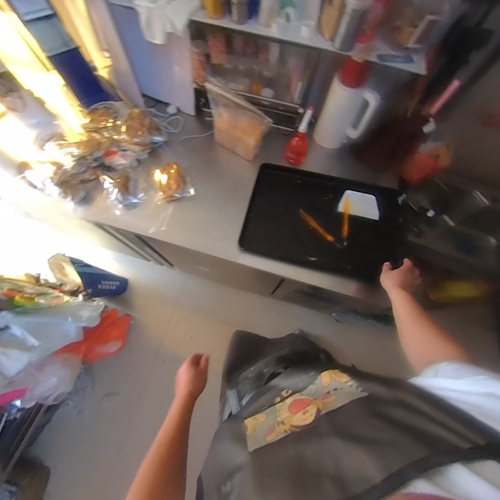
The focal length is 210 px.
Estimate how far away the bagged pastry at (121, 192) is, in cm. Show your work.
Edge pixels: (101, 173), (141, 202)
Real size: about 19.2 cm
Apparent size = sqrt((141 - 101)^2 + (202 - 173)^2) = 49 px
Distance from the camera = focal length * real size / apparent size = 210 * 19.2 / 49 = 82.3 cm
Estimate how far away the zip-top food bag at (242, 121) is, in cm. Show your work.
Edge pixels: (205, 89), (271, 124)
Real size: about 30.3 cm
Apparent size = sqrt((271 - 205)^2 + (124 - 89)^2) = 75 px
Distance from the camera = focal length * real size / apparent size = 210 * 30.3 / 75 = 84.8 cm
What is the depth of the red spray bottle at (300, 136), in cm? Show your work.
Edge pixels: (309, 107), (294, 166)
Real size: about 24.3 cm
Apparent size = sqrt((309 - 294)^2 + (166 - 107)^2) = 61 px
Distance from the camera = focal length * real size / apparent size = 210 * 24.3 / 61 = 83.7 cm
